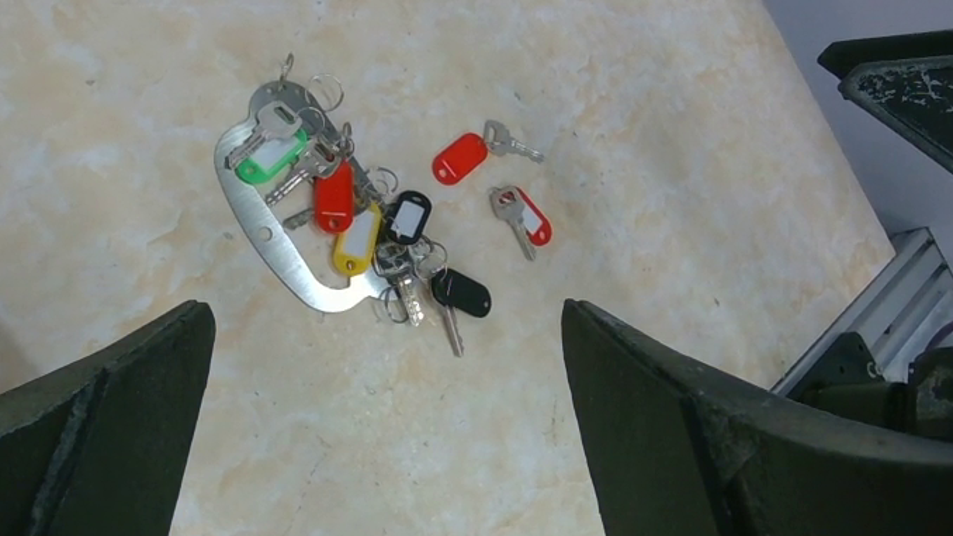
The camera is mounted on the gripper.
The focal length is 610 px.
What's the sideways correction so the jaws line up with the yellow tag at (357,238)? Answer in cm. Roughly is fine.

It's 2 cm to the left.

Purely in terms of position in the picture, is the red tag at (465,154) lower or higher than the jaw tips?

In the picture, the red tag at (465,154) appears higher than the jaw tips.

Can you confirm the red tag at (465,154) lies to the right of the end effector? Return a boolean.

True

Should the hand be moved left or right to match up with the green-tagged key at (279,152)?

From what I can see, left.

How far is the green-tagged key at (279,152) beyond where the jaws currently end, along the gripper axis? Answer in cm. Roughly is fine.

It's 18 cm.

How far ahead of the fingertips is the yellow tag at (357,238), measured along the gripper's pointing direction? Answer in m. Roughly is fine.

The yellow tag at (357,238): 0.15 m.

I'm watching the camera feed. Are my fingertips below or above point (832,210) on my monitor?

In the picture, the fingertips are below point (832,210).

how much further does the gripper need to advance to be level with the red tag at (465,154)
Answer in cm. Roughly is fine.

About 23 cm.

